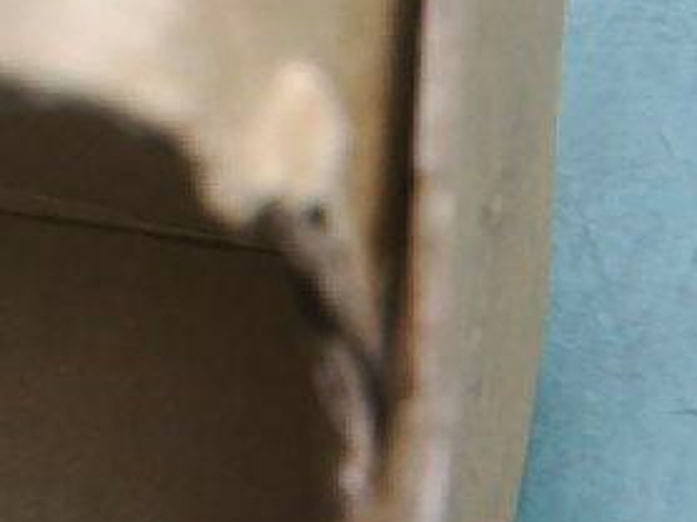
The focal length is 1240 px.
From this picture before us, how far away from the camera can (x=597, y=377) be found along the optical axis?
27.4 cm

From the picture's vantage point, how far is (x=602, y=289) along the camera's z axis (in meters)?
0.279

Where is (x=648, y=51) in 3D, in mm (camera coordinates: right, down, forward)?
(71, -50, 294)

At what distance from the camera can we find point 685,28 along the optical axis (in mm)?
295

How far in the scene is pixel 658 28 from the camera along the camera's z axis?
0.295 m

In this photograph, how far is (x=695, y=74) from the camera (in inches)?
11.47

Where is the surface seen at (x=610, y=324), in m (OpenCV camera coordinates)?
(0.059, 0.014, 0.277)

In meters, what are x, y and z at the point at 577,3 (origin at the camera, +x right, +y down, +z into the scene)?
(0.055, -0.062, 0.298)

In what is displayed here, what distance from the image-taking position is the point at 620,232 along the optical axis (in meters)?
0.283

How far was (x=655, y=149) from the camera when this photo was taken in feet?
0.943

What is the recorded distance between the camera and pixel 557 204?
286 millimetres

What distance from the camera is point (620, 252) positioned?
0.923ft
